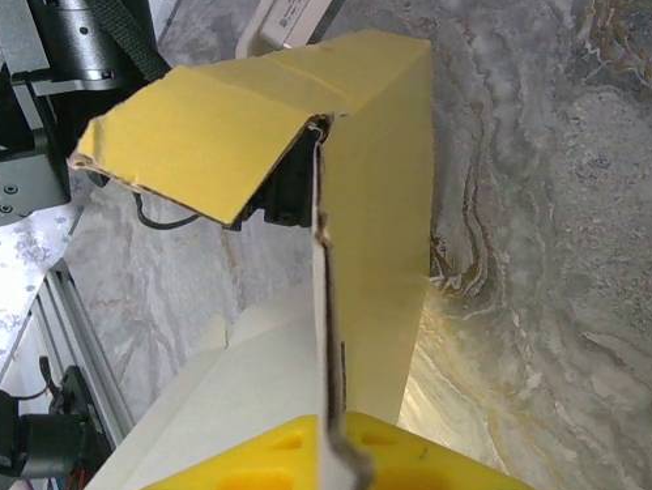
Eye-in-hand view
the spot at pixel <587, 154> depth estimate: 10 inches.
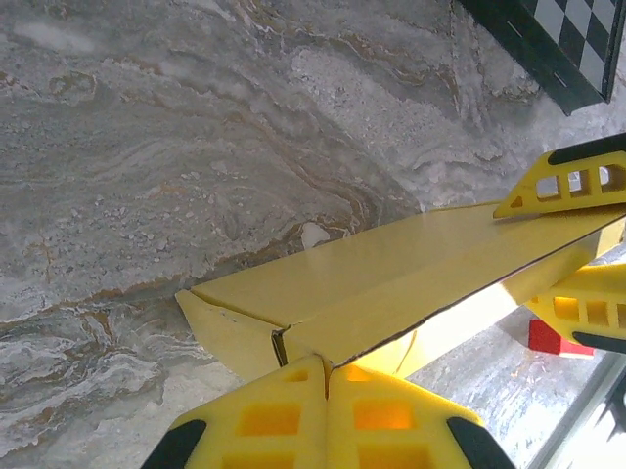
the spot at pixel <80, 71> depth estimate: 8 inches.
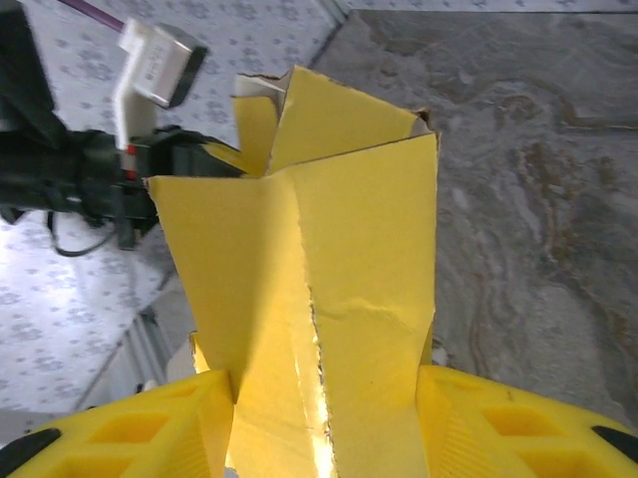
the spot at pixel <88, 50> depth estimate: 23 inches.
